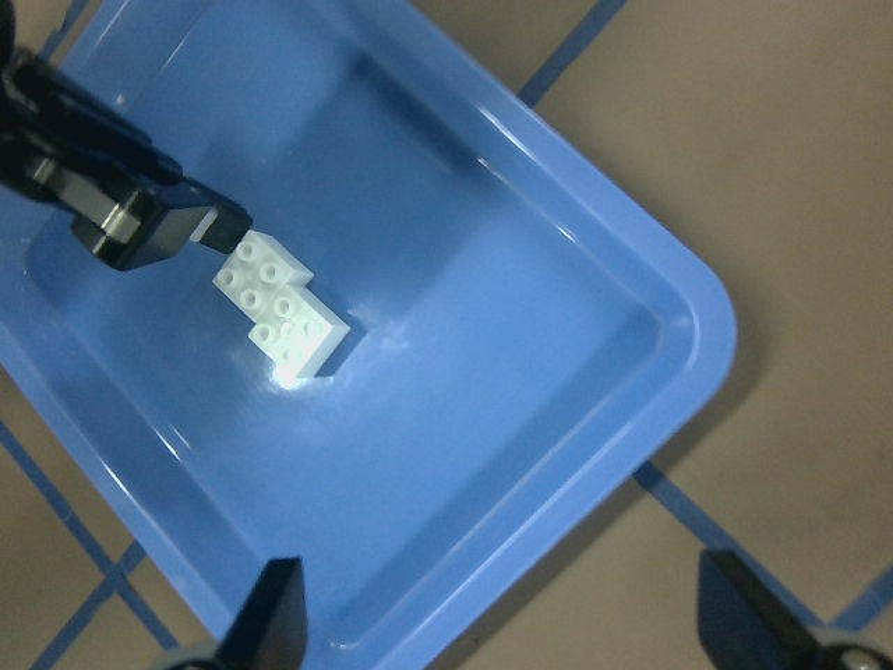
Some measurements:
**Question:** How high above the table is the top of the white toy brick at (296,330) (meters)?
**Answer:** 0.023

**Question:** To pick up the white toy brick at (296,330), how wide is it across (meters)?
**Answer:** 0.036

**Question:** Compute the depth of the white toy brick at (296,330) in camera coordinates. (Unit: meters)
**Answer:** 0.300

